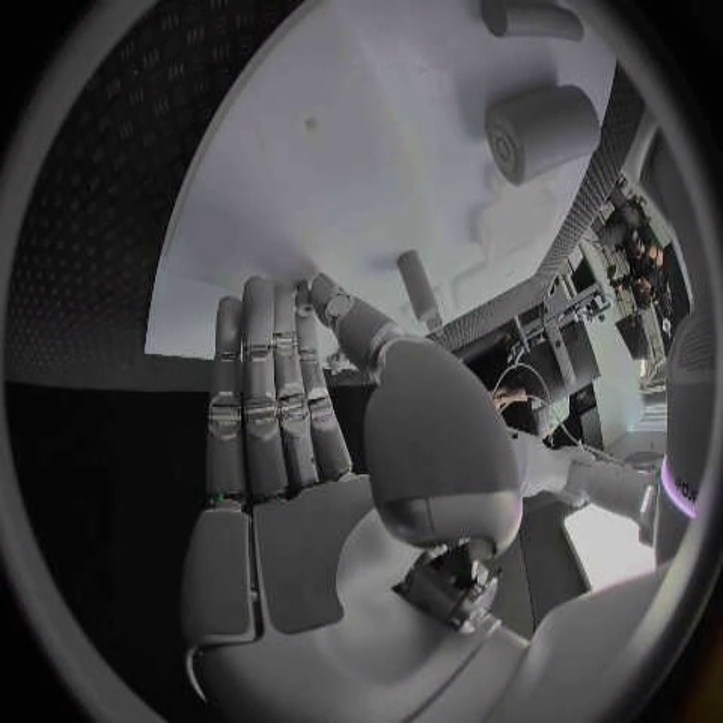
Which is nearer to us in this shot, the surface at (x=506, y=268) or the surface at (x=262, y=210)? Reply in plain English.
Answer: The surface at (x=262, y=210) is the nearer one.
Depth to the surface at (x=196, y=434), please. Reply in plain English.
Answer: The camera is 234 millimetres from the surface at (x=196, y=434).
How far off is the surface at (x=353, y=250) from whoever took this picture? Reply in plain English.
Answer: Roughly 115 millimetres.
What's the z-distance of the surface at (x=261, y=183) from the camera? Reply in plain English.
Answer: The surface at (x=261, y=183) sits about 62 millimetres away.
